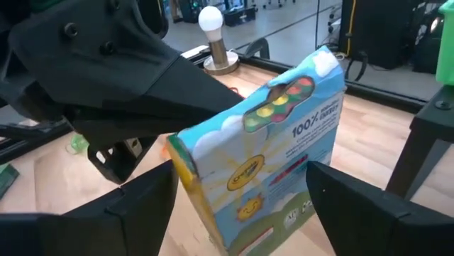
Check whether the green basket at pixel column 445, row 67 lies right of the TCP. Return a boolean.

True

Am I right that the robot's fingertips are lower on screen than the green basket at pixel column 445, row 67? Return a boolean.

True

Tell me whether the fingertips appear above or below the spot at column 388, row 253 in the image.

Above

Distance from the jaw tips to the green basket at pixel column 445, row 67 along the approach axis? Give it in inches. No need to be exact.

3

